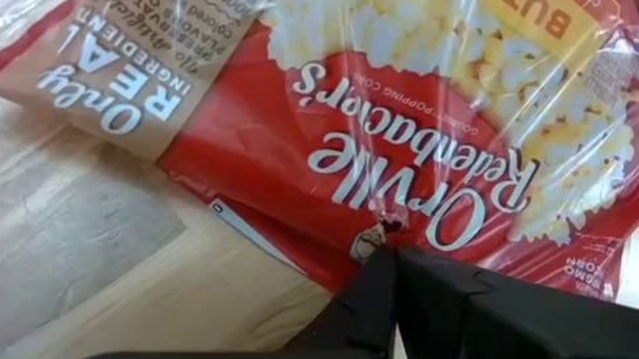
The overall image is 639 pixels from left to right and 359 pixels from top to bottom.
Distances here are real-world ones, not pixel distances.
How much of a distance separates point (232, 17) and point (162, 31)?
15mm

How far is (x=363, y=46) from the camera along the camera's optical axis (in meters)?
0.106

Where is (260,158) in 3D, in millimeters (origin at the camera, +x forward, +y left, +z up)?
(98, 13, 5)

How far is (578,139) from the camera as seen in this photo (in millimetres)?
115

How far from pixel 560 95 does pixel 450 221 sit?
0.163 ft

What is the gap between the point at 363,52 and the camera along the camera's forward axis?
0.106 m

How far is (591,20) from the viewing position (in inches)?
4.64

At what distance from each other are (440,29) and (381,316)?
0.262ft

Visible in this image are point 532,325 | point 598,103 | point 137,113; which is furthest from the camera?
point 598,103

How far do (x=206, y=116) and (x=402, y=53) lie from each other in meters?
0.052

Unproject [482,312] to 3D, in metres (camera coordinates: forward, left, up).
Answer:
(0.057, -0.023, -0.019)

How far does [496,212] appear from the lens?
10.8cm

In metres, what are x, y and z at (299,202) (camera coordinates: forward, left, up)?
(0.099, 0.004, -0.005)

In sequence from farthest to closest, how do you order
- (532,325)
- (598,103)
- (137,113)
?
(598,103) > (137,113) > (532,325)

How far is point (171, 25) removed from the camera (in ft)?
0.309

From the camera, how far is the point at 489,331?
54 mm

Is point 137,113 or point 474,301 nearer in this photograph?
point 474,301

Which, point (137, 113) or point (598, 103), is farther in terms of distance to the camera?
point (598, 103)

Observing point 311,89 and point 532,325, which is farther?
point 311,89

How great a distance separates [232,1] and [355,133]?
0.041 metres

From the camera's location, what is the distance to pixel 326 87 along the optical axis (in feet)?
0.332

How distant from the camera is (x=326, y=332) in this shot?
0.064 meters

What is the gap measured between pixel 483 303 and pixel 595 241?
81 millimetres
